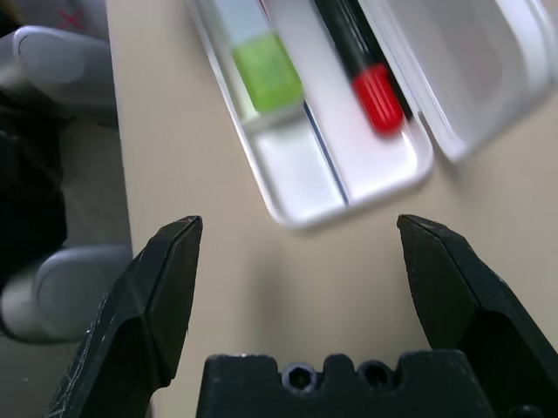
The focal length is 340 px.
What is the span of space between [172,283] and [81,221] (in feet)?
3.573

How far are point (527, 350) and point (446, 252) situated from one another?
0.029 m

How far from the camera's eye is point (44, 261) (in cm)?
31.2

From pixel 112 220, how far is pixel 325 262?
38.55 inches

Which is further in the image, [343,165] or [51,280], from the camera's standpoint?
[51,280]

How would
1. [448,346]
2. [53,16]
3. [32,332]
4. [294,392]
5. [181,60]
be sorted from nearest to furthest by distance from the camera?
[294,392] < [448,346] < [181,60] < [32,332] < [53,16]

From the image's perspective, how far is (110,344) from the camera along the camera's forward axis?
0.069 m

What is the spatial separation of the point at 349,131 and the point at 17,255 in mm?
322

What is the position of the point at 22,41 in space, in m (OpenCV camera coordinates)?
(-0.248, -0.165, 0.338)

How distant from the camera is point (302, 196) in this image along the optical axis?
179 millimetres

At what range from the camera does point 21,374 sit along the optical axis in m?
1.033

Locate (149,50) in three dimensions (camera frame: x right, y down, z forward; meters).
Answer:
(-0.074, -0.095, 0.205)

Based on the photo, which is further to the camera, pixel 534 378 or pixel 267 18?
pixel 267 18

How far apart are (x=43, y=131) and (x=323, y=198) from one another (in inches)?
13.26

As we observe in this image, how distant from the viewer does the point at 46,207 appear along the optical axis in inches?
13.56

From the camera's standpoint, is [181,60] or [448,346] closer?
[448,346]

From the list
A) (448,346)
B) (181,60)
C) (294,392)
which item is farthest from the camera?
(181,60)

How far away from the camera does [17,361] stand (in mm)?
1039

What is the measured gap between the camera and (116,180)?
40.93 inches

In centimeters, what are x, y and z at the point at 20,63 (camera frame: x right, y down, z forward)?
(-24.8, -14.3, 33.6)

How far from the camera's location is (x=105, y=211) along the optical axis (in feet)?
3.372

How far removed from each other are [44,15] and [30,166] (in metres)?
1.153

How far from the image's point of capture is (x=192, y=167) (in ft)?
0.626
